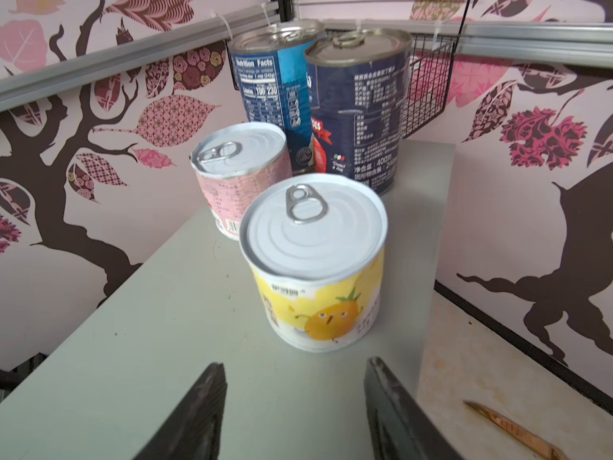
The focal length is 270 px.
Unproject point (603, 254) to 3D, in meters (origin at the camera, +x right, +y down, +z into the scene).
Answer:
(0.391, 0.029, 0.374)

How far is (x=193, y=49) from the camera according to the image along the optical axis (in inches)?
18.84

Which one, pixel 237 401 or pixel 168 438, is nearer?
pixel 168 438

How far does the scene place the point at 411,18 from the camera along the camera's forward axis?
1.276 ft

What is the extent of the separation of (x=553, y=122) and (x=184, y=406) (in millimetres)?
463

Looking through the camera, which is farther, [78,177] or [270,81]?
[78,177]

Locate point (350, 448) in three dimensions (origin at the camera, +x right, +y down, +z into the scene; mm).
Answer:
(19, 91, 123)

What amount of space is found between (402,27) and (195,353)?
45.7 centimetres

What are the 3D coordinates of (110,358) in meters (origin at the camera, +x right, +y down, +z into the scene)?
(-0.122, 0.074, 0.162)

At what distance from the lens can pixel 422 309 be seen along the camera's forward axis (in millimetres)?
164

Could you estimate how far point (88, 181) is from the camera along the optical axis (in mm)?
471

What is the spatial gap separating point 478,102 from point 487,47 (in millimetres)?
82

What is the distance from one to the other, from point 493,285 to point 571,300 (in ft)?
0.333

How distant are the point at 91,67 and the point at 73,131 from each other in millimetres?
106

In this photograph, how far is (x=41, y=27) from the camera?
1.131 feet

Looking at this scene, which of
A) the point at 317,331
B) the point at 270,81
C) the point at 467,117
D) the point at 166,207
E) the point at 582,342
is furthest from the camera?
the point at 166,207

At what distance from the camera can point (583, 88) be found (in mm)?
306

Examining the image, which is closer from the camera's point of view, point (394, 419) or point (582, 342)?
point (394, 419)

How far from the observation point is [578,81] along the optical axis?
305 mm

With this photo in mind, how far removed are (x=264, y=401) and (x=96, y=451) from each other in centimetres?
8.5

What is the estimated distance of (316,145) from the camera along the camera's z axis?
221 millimetres

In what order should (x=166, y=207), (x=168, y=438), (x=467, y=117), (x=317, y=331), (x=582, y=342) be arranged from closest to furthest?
(x=168, y=438), (x=317, y=331), (x=467, y=117), (x=582, y=342), (x=166, y=207)

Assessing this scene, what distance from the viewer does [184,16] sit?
0.445 metres
